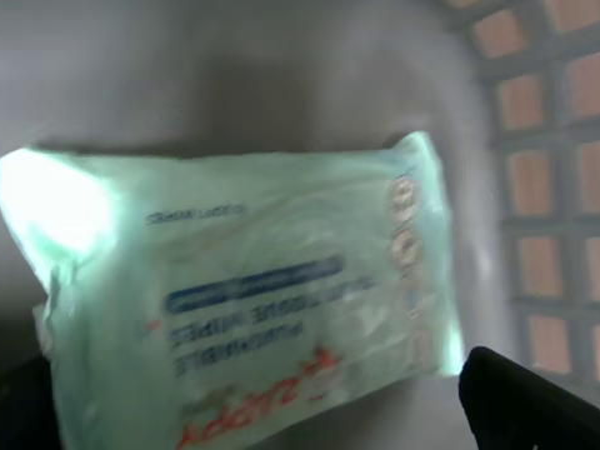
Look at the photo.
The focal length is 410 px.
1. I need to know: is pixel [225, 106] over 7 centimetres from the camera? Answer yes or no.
yes
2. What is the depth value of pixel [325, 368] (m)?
approx. 0.105 metres
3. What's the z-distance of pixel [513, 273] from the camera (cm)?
approx. 18.3 centimetres
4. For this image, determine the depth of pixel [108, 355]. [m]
approx. 0.075 metres
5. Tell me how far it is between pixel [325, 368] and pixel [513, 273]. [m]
approx. 0.116 metres
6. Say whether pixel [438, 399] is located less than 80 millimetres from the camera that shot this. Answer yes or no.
no
